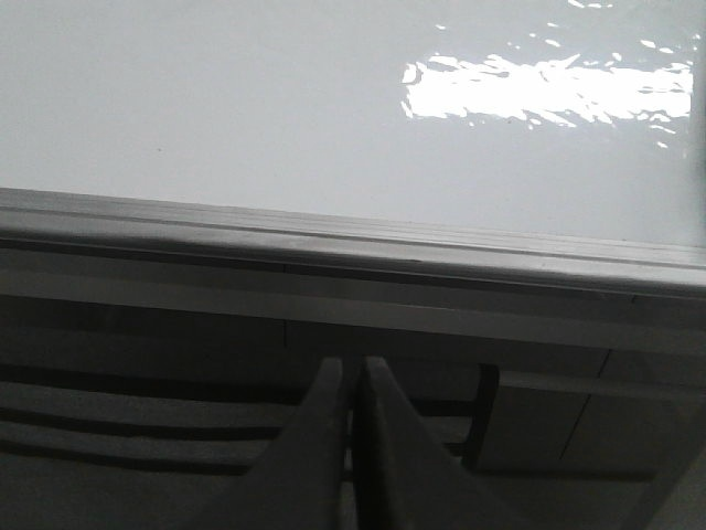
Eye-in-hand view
I'm wondering how far the surface at (x=312, y=104) is from the surface at (x=146, y=266). Tell me briefly.

The surface at (x=312, y=104) lies at a distance from the surface at (x=146, y=266) of about 11.0cm.

Tell me the distance between the surface at (x=185, y=36) and the surface at (x=182, y=272). Tell me briefly.

The actual distance between the surface at (x=185, y=36) and the surface at (x=182, y=272) is close to 11.3cm.

Need depth of the surface at (x=146, y=266) from the camera. Tell me briefly.

The surface at (x=146, y=266) sits 25.9cm from the camera.

Roughly how far is the surface at (x=337, y=223) from the surface at (x=40, y=137) in the actual scene? Tell me briefly.

A straight line from the surface at (x=337, y=223) to the surface at (x=40, y=137) would be 14.6cm long.

